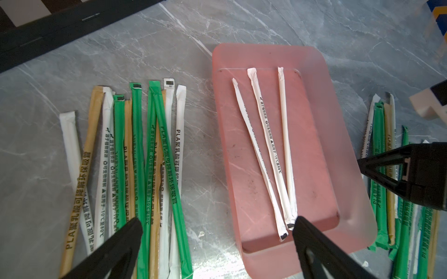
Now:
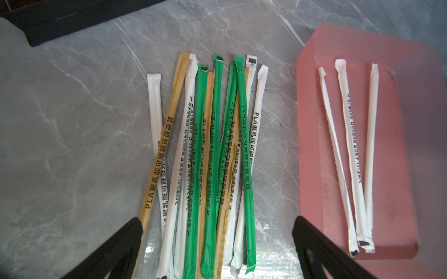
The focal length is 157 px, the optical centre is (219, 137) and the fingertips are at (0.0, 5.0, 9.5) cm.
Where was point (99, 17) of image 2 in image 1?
[2, 66]
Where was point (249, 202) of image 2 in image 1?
[178, 215]
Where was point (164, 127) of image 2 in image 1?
[81, 162]
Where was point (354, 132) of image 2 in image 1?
[269, 129]
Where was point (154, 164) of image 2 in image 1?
[73, 202]
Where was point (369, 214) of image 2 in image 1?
[292, 198]
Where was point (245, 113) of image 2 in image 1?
[165, 133]
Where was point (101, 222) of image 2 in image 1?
[21, 275]
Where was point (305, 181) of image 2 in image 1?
[232, 182]
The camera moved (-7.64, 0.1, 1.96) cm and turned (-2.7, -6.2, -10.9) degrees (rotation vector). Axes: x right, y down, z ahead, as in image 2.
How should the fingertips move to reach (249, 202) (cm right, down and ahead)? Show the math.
In image 1: (178, 215)
Lens distortion: small
With the camera's turn undone = (178, 215) rotated by (2.7, 6.2, 10.9) degrees = (184, 197)
Parallax in x = 184 - 249 = -65 px
Pixels from centre = 184 - 219 = -35 px
Depth = (focal length * move right - pixels from centre * move ahead) / parallax = (157 * (-7.64) - (-35) * 1.96) / (-65) = (-1199.48 - (-68.6)) / (-65) = -1130.88 / (-65) = 17.4 cm
Right of the camera ≈ 3.3 cm
Down from the camera ≈ 6.8 cm
From the fingertips = (right, down, depth) - fingertips = (3.3, 6.8, 17.4) - (0.0, 5.0, 9.5) = (3.3, 1.8, 7.9) cm
Between the fingers? no
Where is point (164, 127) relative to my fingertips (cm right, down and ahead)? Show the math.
In image 1: (81, 162)
Lens distortion: small
With the camera's turn undone = (81, 162) rotated by (2.7, 6.2, 10.9) degrees = (108, 130)
Parallax in x = 108 - 164 = -56 px
Pixels from centre = 108 - 219 = -111 px
Depth = (focal length * move right - pixels from centre * move ahead) / parallax = (157 * (-7.64) - (-111) * 1.96) / (-56) = (-1199.48 - (-217.56)) / (-56) = -981.92 / (-56) = 17.5 cm
Right of the camera = (x - centre x) * depth / focal length = (164 - 219) * 17.5 / 157 = -6.1 cm
Down from the camera = (y - centre y) * depth / focal length = (127 - 137) * 17.5 / 157 = -1.1 cm
From the fingertips = (right, down, depth) - fingertips = (-6.1, -1.1, 17.5) - (0.0, 5.0, 9.5) = (-6.1, -6.1, 8.0) cm
Between the fingers? no
